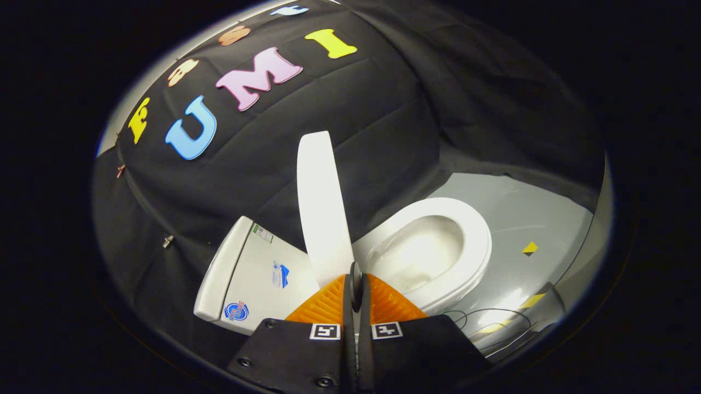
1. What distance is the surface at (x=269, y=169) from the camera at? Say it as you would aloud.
seventy-four centimetres
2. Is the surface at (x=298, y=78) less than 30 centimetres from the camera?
no
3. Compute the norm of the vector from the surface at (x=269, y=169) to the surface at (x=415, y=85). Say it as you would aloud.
ninety-two centimetres
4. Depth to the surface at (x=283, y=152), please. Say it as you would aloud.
seventy-two centimetres
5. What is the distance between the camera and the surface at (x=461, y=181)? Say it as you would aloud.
eighty-seven centimetres
